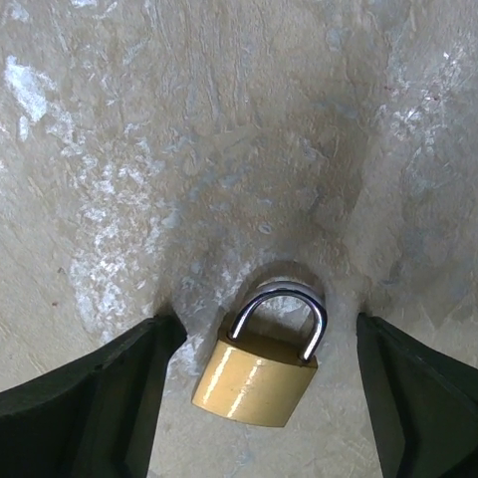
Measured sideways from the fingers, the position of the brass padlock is 2 mm to the left.
